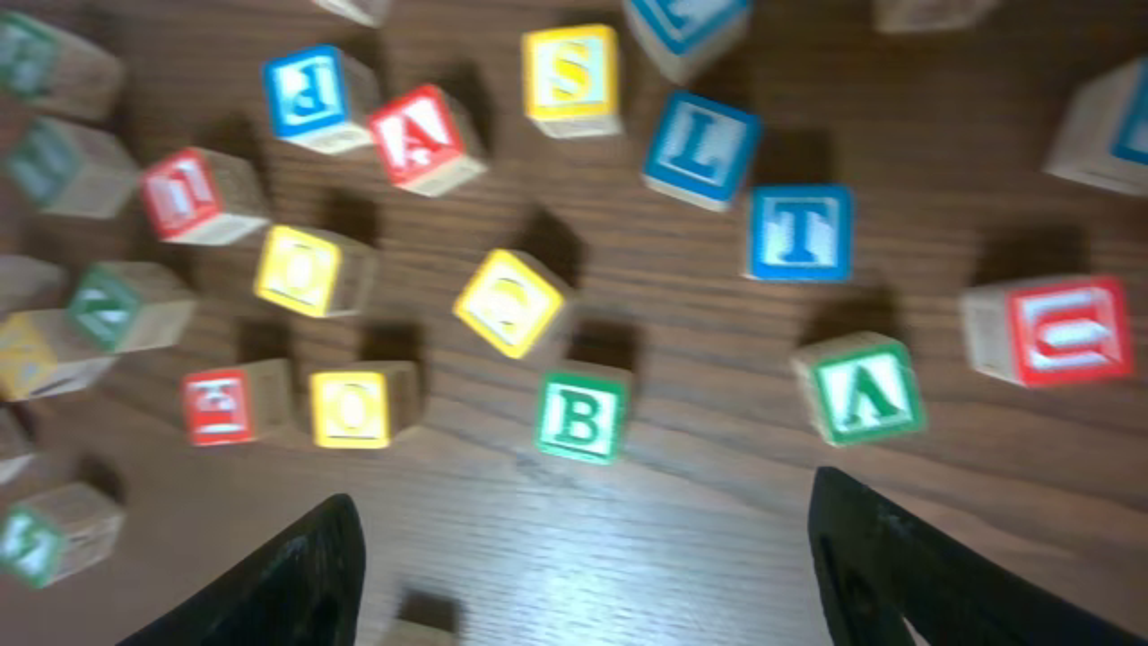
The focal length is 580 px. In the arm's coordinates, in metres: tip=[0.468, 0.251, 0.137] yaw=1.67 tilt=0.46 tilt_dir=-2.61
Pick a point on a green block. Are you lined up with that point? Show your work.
Green block: at (583, 395)
Where the gripper would land: (640, 405)
Gap right in the image ≈ -0.017 m
Gap up in the image ≈ 0.008 m
Image right, in the arm's axes = (cos(yaw), sin(yaw)) = (cos(1.67), sin(1.67)) = (-0.099, 0.995)
Image up, in the arm's axes = (-sin(yaw), cos(yaw)) = (-0.995, -0.099)
Move = gap right · image right + gap up · image up = -0.017 · (-0.099, 0.995) + 0.008 · (-0.995, -0.099) = (-0.006, -0.018) m
Goal = tip + move = (0.468, 0.251) + (-0.006, -0.018) = (0.462, 0.233) m
Distance to move = √((-0.006)² + (-0.018)²) = 0.019 m
Lined up (within 0.02 m)? 0.019 < 0.02, so yes
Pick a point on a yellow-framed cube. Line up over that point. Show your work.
Yellow-framed cube: at (571, 52)
Where the gripper would land: (640, 405)
Gap right in the image ≈ -0.022 m
Gap up in the image ≈ 0.126 m
Image right, in the arm's axes = (cos(yaw), sin(yaw)) = (cos(1.67), sin(1.67)) = (-0.099, 0.995)
Image up, in the arm's axes = (-sin(yaw), cos(yaw)) = (-0.995, -0.099)
Move = gap right · image right + gap up · image up = -0.022 · (-0.099, 0.995) + 0.126 · (-0.995, -0.099) = (-0.123, -0.034) m
Goal = tip + move = (0.468, 0.251) + (-0.123, -0.034) = (0.345, 0.217) m
Distance to move = √((-0.123)² + (-0.034)²) = 0.128 m
Lined up before moving (within 0.02 m)? 0.128 ≥ 0.02, so no
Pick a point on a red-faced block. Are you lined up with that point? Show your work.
Red-faced block: at (1046, 323)
Where the gripper would land: (640, 405)
Gap right in the image ≈ 0.125 m
Gap up in the image ≈ 0.035 m
Image right, in the arm's axes = (cos(yaw), sin(yaw)) = (cos(1.67), sin(1.67)) = (-0.099, 0.995)
Image up, in the arm's axes = (-sin(yaw), cos(yaw)) = (-0.995, -0.099)
Move = gap right · image right + gap up · image up = 0.125 · (-0.099, 0.995) + 0.035 · (-0.995, -0.099) = (-0.047, 0.121) m
Goal = tip + move = (0.468, 0.251) + (-0.047, 0.121) = (0.421, 0.372) m
Distance to move = √((-0.047)² + 0.121²) = 0.130 m
Lined up (within 0.02 m)? 0.130 ≥ 0.02, so no
